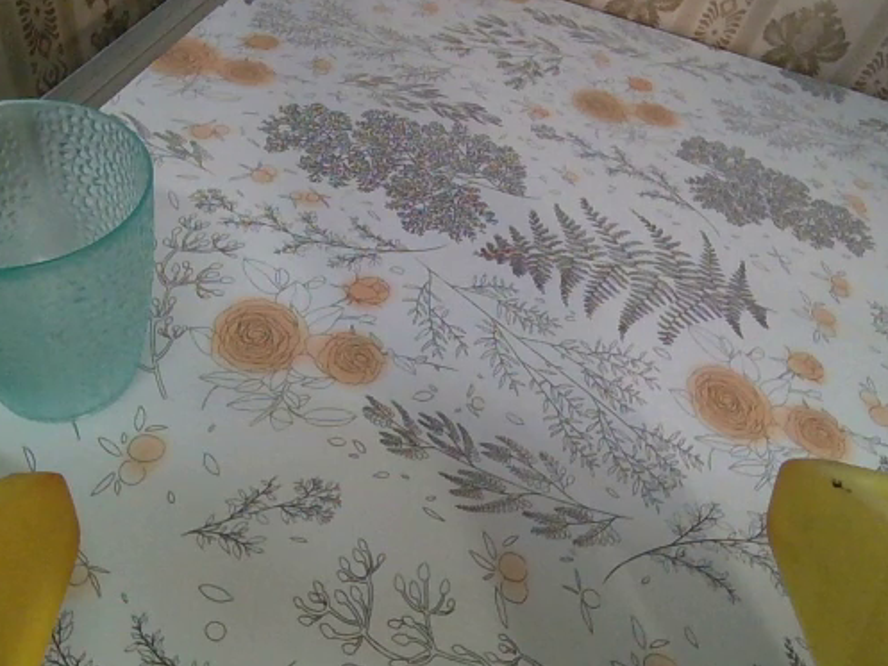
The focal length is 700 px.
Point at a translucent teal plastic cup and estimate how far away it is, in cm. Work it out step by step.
Pixel: (6, 209)
Edges: (6, 102), (6, 406)
Apparent size = 406 - 102 = 304 px
Actual size ~ 10.2 cm
Depth = focal length * actual size / apparent size = 700 * 10.2 / 304 = 23.5 cm
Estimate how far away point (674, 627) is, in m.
0.244
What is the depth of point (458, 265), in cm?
35.0
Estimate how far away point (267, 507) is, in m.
0.247
